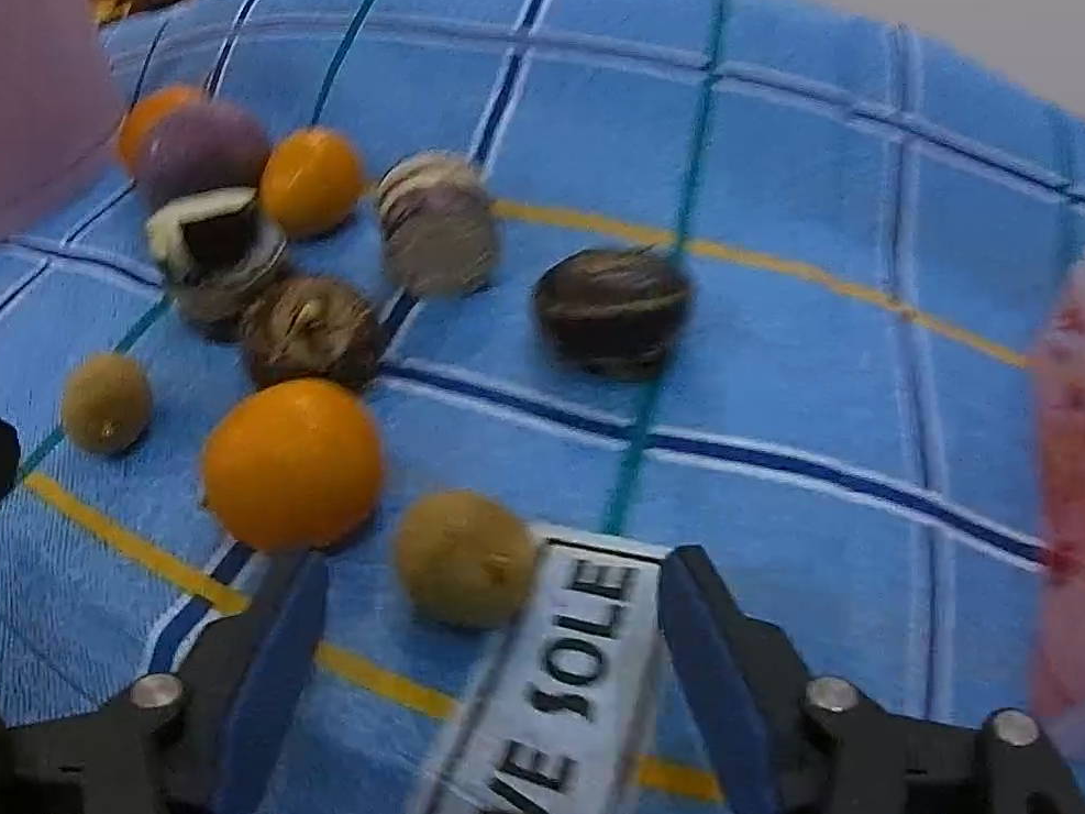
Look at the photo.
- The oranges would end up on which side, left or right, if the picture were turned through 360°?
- left
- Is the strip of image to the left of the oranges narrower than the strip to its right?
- yes
